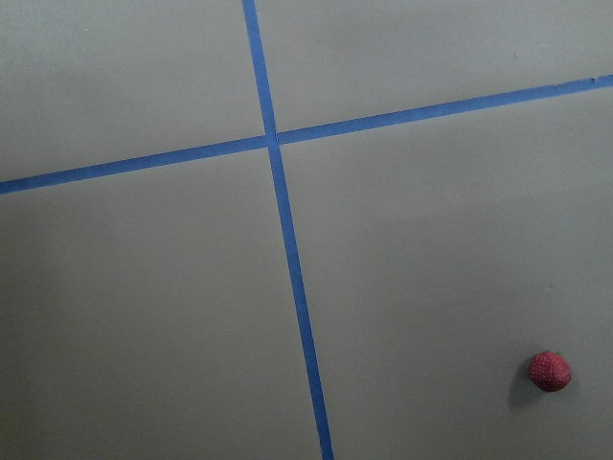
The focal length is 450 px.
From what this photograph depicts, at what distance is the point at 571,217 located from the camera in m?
0.364

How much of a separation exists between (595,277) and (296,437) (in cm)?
28.2

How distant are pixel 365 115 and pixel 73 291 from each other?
282 millimetres

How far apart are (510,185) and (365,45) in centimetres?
16.3

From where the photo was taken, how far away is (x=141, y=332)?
0.372 metres

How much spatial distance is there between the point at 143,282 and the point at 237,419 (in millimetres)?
139

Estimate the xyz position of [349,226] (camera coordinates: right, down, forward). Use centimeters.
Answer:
(3.5, -0.5, 36.6)

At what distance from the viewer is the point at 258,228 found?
36.7 centimetres

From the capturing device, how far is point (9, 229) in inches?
14.53

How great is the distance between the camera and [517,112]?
0.360 meters

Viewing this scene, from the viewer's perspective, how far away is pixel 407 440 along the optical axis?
37.5 centimetres

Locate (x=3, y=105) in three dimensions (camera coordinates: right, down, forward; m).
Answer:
(-0.249, -0.104, 0.363)

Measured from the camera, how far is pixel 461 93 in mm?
359

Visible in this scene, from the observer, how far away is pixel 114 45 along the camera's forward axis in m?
0.360

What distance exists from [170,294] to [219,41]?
8.28 inches

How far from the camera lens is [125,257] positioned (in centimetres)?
36.9

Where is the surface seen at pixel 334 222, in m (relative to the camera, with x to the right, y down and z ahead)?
(0.023, -0.008, 0.366)

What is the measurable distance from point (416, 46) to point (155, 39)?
21.0 centimetres
